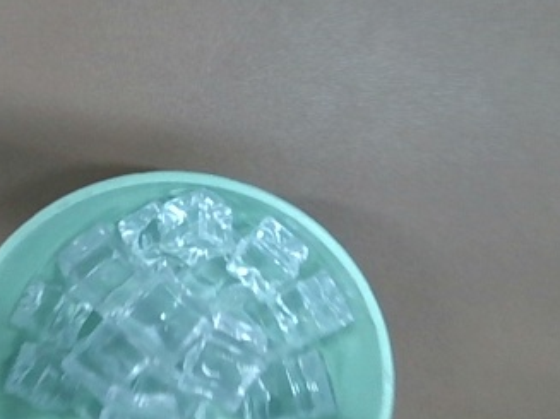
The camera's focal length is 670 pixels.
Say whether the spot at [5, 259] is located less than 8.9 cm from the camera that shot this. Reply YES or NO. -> NO
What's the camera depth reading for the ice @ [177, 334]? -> 21.8 cm
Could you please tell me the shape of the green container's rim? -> Round
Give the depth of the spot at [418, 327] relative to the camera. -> 25.7 cm
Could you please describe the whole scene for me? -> A light green, round container sits on a plain brownish surface, partly cut off by the edges of the photo. It holds many clear, shiny pieces that look like ice cubes. The rest of the surface in view is empty.
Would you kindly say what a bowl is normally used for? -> Holding food or small items
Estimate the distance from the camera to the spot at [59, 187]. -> 23.5 cm
